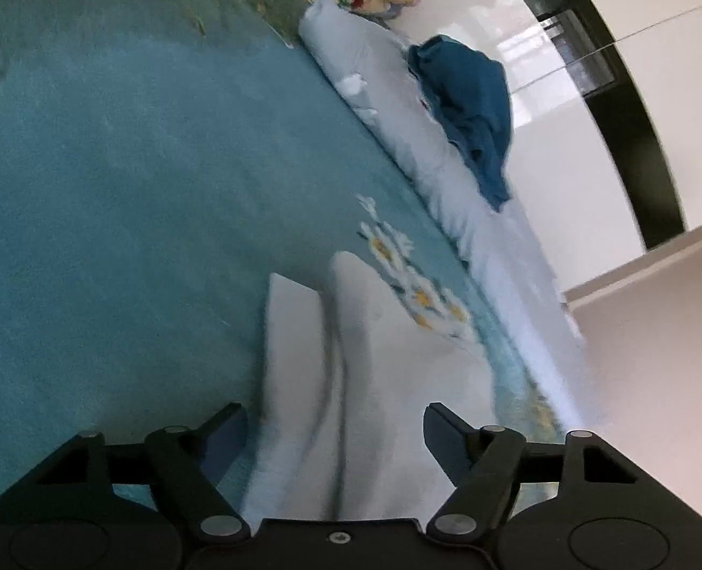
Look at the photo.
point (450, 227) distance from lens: 0.499m
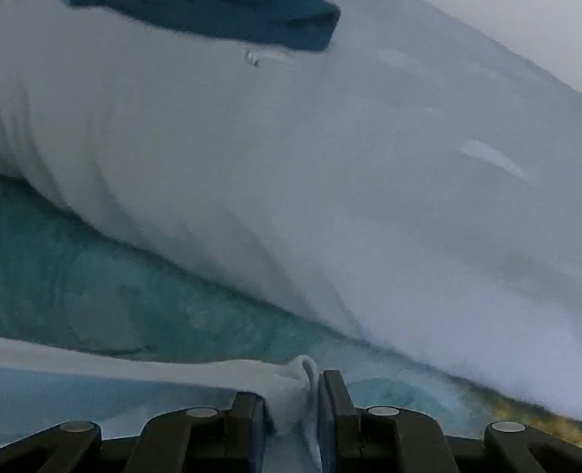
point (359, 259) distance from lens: 0.252m
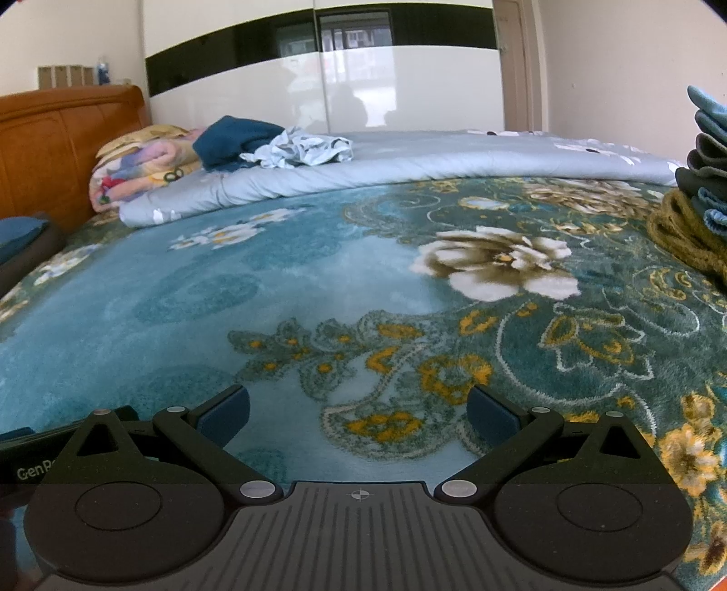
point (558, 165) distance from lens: 0.572m
